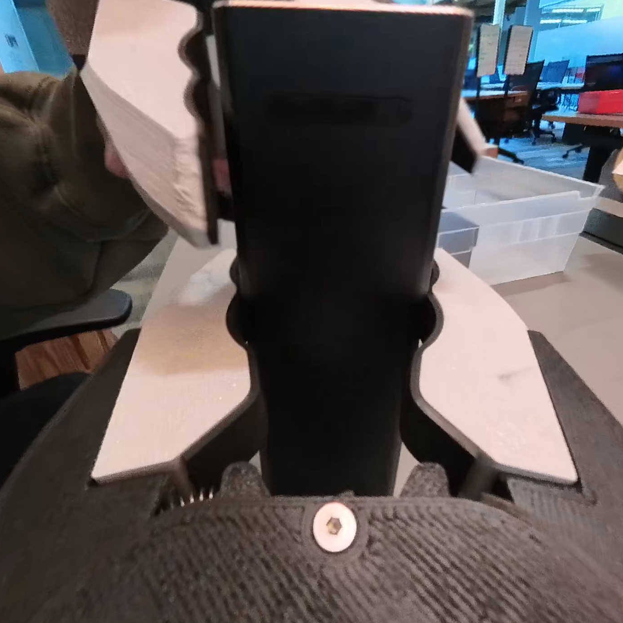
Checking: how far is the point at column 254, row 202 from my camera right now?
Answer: ~80 mm
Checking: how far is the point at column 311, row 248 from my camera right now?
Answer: ~86 mm
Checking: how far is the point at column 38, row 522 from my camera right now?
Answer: ~60 mm
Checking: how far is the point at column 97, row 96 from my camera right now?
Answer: ~80 mm
